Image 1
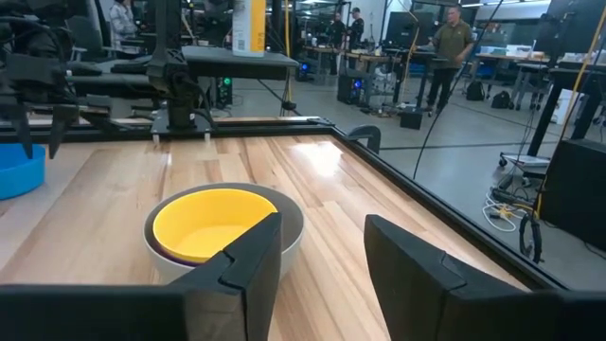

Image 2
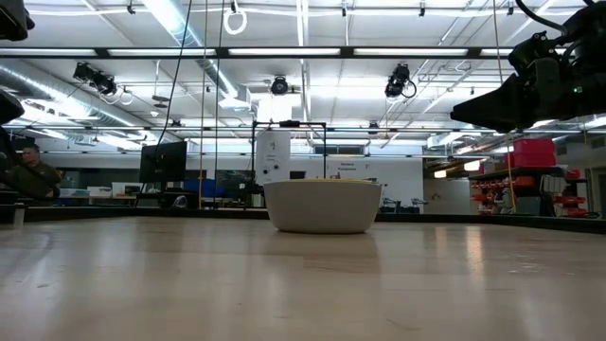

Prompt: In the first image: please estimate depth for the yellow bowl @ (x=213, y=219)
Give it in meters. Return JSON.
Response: {"answer_m": 0.36}

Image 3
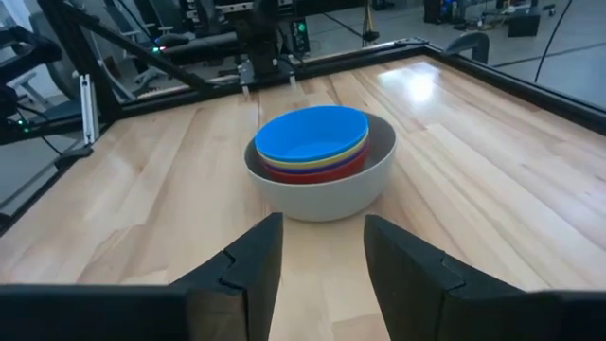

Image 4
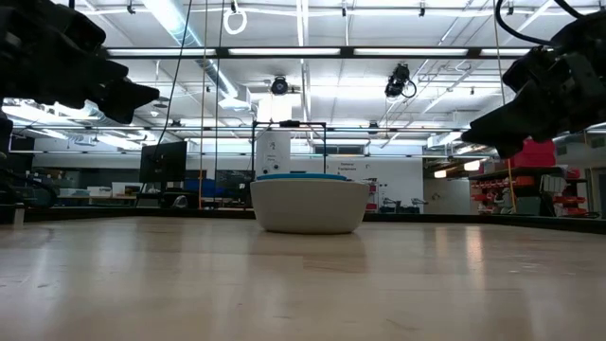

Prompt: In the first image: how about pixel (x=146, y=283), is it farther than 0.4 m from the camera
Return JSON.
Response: {"answer": false}

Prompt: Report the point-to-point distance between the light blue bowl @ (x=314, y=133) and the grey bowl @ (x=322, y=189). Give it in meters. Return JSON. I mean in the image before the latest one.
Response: {"answer_m": 0.13}

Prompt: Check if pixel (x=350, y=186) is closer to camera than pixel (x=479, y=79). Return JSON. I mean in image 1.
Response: {"answer": true}

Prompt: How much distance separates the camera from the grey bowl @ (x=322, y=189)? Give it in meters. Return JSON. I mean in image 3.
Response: {"answer_m": 0.26}

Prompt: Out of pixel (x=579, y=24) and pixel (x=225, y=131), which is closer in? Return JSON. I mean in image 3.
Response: {"answer": "pixel (x=225, y=131)"}

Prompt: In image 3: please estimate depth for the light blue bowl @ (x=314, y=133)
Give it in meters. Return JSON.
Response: {"answer_m": 0.37}

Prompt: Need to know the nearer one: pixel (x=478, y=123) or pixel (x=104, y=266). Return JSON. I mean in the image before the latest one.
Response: {"answer": "pixel (x=104, y=266)"}

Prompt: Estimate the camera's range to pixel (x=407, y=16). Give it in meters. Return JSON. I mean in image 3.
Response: {"answer_m": 5.08}

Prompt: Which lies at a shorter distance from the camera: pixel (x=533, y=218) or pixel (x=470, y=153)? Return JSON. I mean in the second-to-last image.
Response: {"answer": "pixel (x=533, y=218)"}

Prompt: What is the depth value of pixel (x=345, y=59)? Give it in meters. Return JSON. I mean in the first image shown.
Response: {"answer_m": 4.79}

